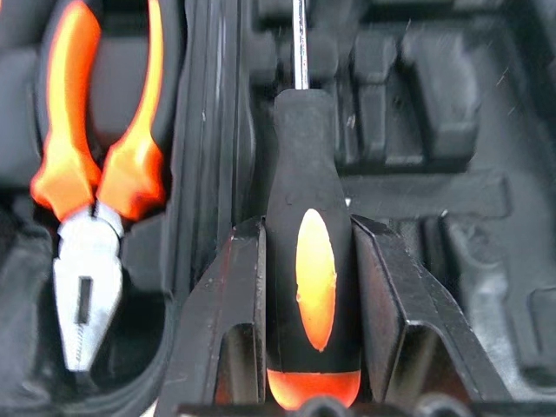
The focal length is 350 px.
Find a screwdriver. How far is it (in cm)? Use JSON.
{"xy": [314, 336], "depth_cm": 7.5}
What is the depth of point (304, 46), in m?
0.10
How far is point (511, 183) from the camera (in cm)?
12.6
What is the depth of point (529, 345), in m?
0.11
